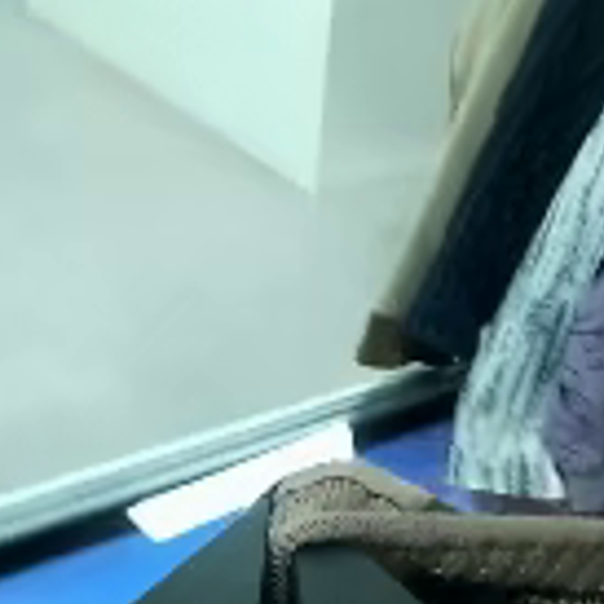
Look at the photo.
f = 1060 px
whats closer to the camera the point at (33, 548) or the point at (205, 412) The point at (33, 548)
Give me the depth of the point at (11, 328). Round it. Around 1.19 meters
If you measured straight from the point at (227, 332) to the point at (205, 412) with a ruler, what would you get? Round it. Around 0.15 meters
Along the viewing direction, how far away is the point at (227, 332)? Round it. Around 1.22 meters
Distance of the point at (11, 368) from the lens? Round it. Around 1.13 meters
